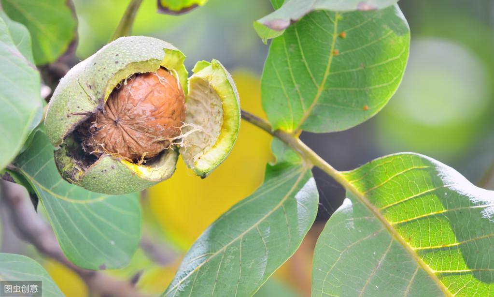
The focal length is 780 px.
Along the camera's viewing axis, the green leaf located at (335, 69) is 11.1 in out.
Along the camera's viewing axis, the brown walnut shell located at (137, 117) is 10.2 in out.
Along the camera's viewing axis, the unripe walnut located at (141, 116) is 10.2 in out.
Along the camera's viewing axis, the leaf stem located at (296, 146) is 11.5 in out.
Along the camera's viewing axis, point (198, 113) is 11.0 in out.
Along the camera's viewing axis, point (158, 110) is 10.3 in out.
